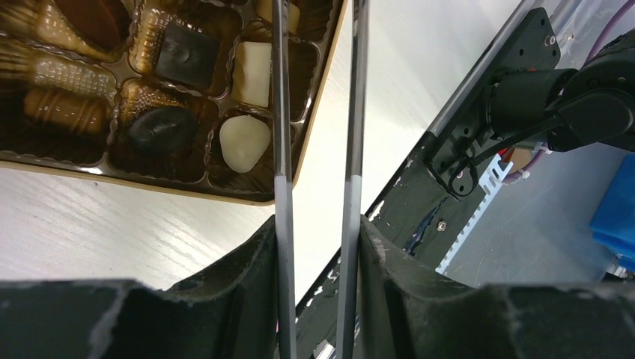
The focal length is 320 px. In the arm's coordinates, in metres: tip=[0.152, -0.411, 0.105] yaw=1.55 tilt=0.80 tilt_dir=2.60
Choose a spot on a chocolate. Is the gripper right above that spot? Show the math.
Chocolate: pixel (162, 131)
Going straight down, the gripper lands at: (260, 183)
Error right in the picture ~ -0.060 m
Error up in the picture ~ 0.041 m
Picture right, in the arm's axes = (cos(yaw), sin(yaw)) = (cos(1.55), sin(1.55)) = (0.021, 1.000)
Picture up, in the arm's axes = (-sin(yaw), cos(yaw)) = (-1.000, 0.021)
Move = error right * picture right + error up * picture up = -0.060 * (0.021, 1.000) + 0.041 * (-1.000, 0.021) = (-0.042, -0.059) m
New position = tip + move = (0.152, -0.411) + (-0.042, -0.059) = (0.110, -0.470) m
Length of the move = sqrt((-0.042)**2 + (-0.059)**2) = 0.072 m
Lined up (within 0.02 m)? 0.072 >= 0.02, so no
